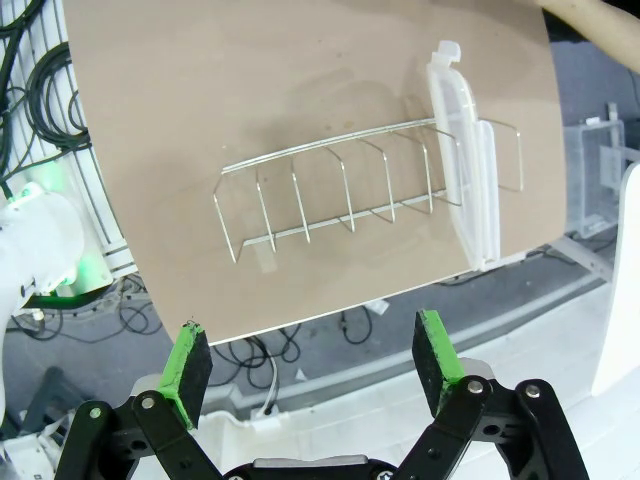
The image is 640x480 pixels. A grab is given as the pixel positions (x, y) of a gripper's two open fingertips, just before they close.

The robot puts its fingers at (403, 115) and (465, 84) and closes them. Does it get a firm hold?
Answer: No

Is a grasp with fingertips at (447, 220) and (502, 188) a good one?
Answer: Yes

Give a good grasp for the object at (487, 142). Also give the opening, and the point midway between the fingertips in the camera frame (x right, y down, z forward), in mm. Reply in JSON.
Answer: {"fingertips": [[436, 165], [494, 119]], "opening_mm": 66, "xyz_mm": [114, -82, 258]}

